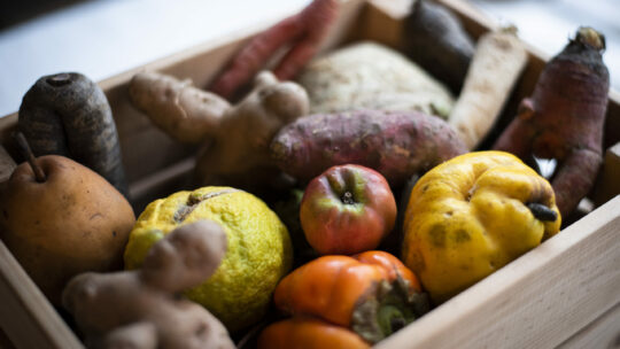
Which lies at the greater depth: the ginger root @ (226, 124) or the red apple? Answer in a sentence. The ginger root is more distant.
In this photo, does the dark skinned root vegetable @ (365, 142) lie less than 100 centimeters from the point the shot was taken from? yes
is the orange persimmon @ (355, 293) nearer to camera compared to the parsnip yes
Does the gap between the lens and the spot at (312, 80) exceed 52 centimeters? yes
If you stretched a string from the parsnip @ (488, 85) straight to the red apple @ (347, 210), how long would it be? Roughly is fine. Tell me briefly. Roughly 20 centimeters in a straight line.
what is distance of the spot at (417, 162) to the camera
Roughly is fine. Answer in a sentence. It's 57 centimeters away.
What is the true 3D distance from the orange persimmon @ (355, 293) to the dark skinned root vegetable @ (365, 142)? Roughly is fine. Tell me briefly. 14 centimeters or so.
